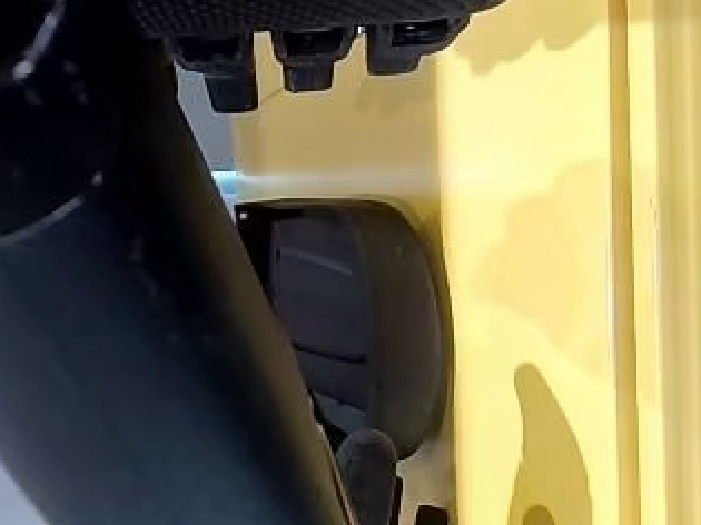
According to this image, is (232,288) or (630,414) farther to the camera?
(630,414)

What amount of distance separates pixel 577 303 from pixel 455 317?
3.18 inches

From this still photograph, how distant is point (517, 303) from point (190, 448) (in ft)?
0.77

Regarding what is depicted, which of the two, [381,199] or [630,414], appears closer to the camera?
[630,414]

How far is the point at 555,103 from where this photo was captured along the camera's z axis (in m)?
0.26

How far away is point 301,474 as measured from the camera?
7.5 centimetres

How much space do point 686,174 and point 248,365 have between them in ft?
0.67

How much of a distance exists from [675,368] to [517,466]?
0.08 metres

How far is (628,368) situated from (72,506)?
0.21m

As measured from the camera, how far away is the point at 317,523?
79 mm

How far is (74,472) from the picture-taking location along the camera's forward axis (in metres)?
0.06

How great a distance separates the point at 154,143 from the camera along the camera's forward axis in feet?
0.18

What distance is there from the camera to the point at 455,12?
8.9 cm

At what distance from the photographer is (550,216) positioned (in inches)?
10.34

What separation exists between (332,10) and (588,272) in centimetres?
18.8

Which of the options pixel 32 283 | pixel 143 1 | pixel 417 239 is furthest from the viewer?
pixel 417 239

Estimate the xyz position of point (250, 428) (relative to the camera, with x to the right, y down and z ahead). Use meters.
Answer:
(-0.010, 0.017, 0.067)

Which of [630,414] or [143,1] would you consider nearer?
[143,1]

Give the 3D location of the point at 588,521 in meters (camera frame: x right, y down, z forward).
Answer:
(0.083, 0.092, 0.254)

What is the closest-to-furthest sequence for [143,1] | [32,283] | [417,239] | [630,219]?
[32,283]
[143,1]
[630,219]
[417,239]

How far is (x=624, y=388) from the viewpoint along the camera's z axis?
0.787ft

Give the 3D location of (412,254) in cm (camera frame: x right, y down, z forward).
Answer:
(2.8, -0.4, 32.7)

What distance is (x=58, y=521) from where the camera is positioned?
0.217 feet
